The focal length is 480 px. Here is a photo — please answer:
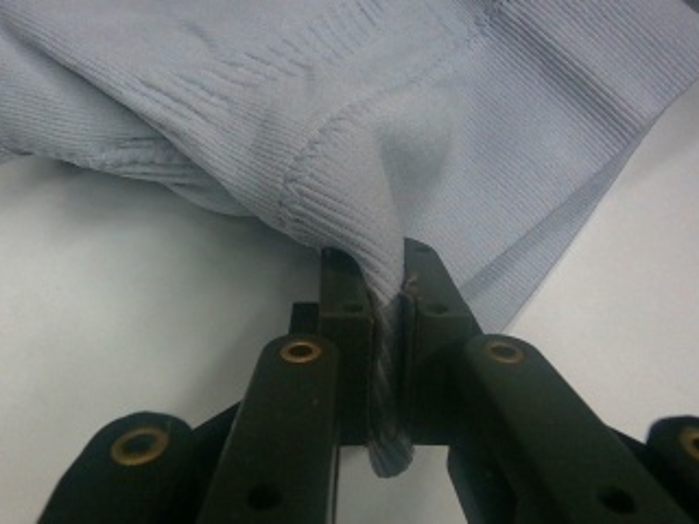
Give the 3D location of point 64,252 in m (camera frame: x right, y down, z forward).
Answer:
(-0.081, -0.003, 0.131)

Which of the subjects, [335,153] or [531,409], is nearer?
[531,409]

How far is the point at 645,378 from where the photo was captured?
0.129 meters

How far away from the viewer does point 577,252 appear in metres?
0.141

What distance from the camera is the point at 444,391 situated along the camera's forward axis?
0.080 m

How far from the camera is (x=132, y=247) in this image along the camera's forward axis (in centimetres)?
13.3

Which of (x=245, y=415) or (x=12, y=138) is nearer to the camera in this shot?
(x=245, y=415)

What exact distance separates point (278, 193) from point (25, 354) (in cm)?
8.3

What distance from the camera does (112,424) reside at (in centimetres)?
6.1

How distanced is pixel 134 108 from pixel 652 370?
145 millimetres

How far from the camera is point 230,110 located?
10.1 centimetres

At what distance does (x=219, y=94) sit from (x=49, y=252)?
0.236ft

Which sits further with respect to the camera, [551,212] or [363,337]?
[551,212]

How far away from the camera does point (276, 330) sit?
12.6 cm

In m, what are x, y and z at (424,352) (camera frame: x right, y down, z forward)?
(0.012, 0.015, 0.080)

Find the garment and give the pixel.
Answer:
[381, 186]

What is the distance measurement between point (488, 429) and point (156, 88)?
9.1 centimetres

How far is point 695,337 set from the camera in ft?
0.443
